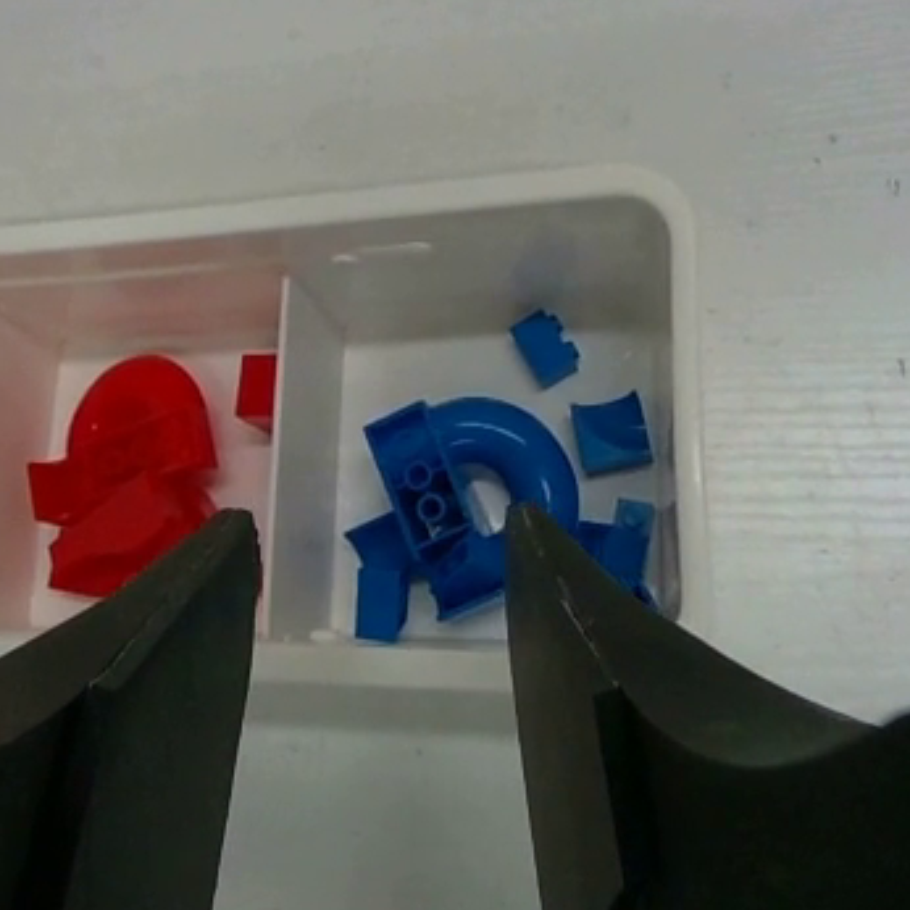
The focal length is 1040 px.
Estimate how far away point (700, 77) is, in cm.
26.6
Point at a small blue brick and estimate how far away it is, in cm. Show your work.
Position in the image: (553, 359)
Edges: (529, 317), (563, 377)
Size in the image = sqrt((563 - 529)^2 + (377 - 317)^2) = 69 px
True size: about 1.7 cm
Distance from the camera = focal length * true size / size in the image = 1040 * 1.7 / 69 = 25.6 cm
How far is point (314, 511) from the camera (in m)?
0.24
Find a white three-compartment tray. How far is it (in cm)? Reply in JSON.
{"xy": [385, 293], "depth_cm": 24.6}
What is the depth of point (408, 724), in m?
0.25
